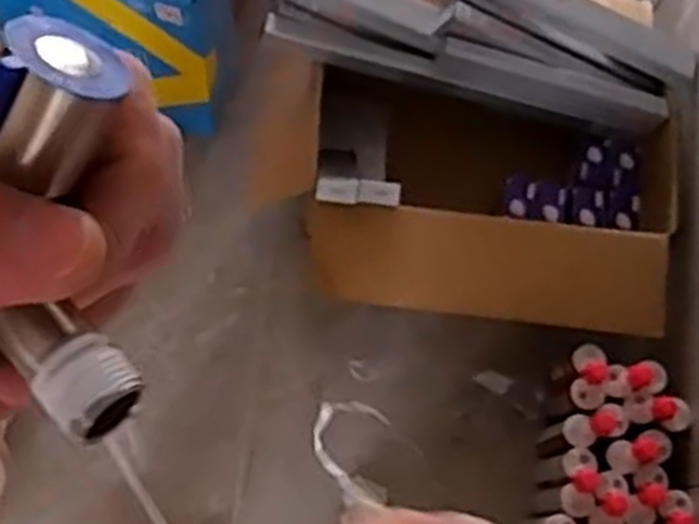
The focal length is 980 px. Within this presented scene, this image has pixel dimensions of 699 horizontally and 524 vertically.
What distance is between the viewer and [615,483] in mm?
1322

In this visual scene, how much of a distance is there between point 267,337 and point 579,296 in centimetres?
45.3

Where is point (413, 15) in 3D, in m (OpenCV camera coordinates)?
(0.089, -0.352, 1.393)

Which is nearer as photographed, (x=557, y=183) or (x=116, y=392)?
(x=116, y=392)

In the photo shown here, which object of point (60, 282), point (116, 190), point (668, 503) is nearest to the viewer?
point (60, 282)

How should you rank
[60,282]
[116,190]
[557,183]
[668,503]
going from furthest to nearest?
[557,183] → [668,503] → [116,190] → [60,282]

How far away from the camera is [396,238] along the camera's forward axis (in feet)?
4.44

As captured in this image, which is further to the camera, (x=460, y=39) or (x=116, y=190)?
(x=460, y=39)

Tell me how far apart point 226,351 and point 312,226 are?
0.800 feet

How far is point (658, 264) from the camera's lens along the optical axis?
137.0 cm

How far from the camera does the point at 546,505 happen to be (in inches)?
54.50

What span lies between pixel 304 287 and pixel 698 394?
1.813ft

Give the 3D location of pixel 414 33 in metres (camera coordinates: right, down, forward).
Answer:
(0.092, -0.329, 1.401)

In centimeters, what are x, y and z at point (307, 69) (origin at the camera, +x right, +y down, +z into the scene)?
(-6.3, -28.9, 145.0)

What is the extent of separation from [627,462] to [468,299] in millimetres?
292

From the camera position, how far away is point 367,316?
1.47 metres

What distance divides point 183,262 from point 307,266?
187 mm

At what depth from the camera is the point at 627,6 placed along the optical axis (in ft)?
5.07

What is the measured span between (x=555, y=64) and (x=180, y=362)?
0.70m

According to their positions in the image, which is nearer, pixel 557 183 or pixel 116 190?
pixel 116 190

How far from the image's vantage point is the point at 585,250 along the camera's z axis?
1356 mm

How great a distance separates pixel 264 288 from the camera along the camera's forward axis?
1448mm

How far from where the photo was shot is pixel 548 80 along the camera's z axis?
4.658 feet
